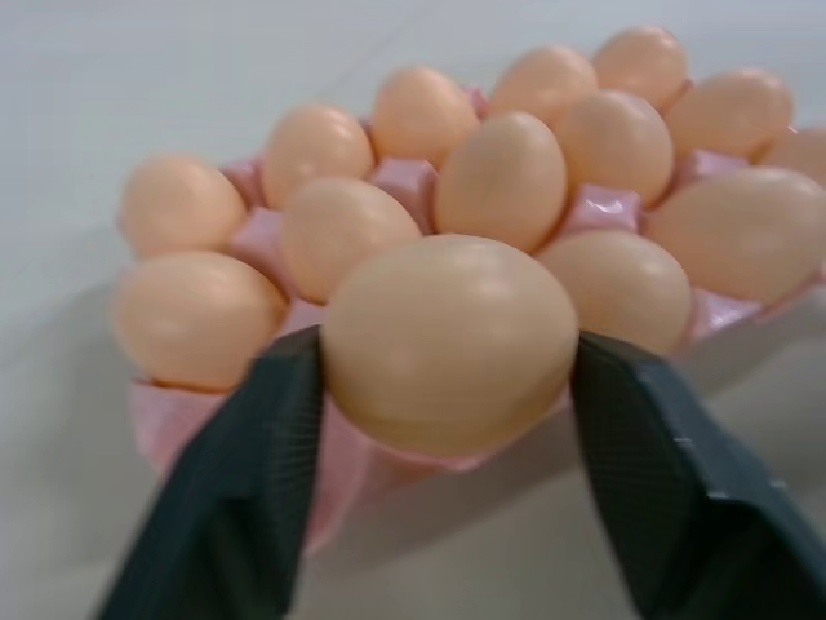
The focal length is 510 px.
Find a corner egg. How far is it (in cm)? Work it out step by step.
Pixel: (614, 141)
Endpoints: (607, 187), (625, 94)
Size in the image = √((625 - 607)² + (187 - 94)²) = 95 px
Physical size ≈ 2.9 cm
Distance from the camera = focal length · physical size / size in the image = 510 · 2.9 / 95 = 15.6 cm
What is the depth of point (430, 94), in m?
0.17
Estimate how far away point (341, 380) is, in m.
0.09
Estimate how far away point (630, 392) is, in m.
0.07
